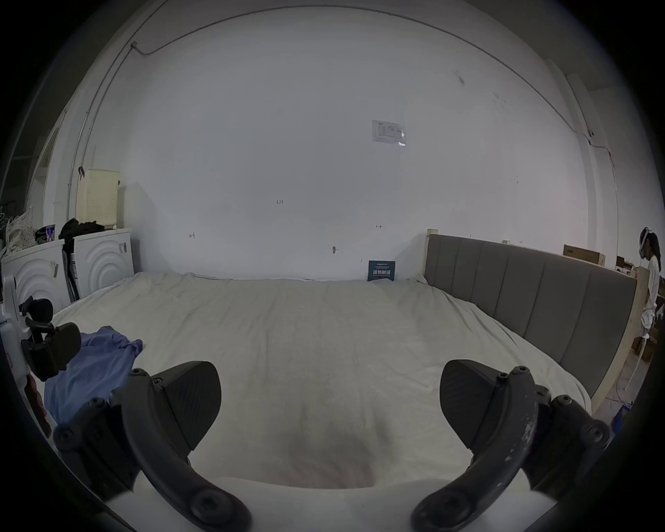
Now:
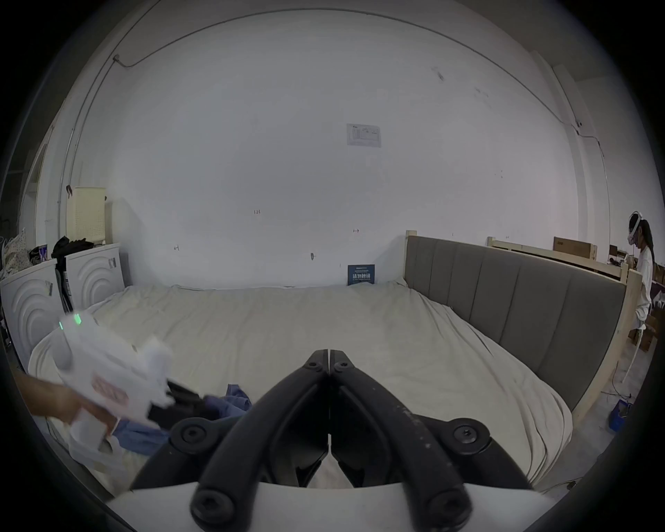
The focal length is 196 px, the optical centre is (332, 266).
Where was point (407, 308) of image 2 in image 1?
[432, 303]
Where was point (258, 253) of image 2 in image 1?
[278, 244]
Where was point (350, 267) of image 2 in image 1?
[371, 263]
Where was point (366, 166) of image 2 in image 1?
[390, 163]
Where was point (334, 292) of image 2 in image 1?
[356, 286]
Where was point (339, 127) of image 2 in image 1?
[365, 123]
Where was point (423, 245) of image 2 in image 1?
[446, 244]
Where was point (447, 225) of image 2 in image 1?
[465, 226]
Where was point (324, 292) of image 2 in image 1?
[346, 285]
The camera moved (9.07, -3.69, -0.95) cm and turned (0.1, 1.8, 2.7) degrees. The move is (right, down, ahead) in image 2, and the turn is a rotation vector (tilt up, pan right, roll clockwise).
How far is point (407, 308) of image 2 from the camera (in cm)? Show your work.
In image 1: (432, 303)
Lens distortion: too large to triangulate
Estimated depth ≈ 78.7 cm
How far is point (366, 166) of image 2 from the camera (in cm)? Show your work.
In image 1: (390, 163)
Lens distortion: too large to triangulate
Estimated depth ≈ 113.2 cm
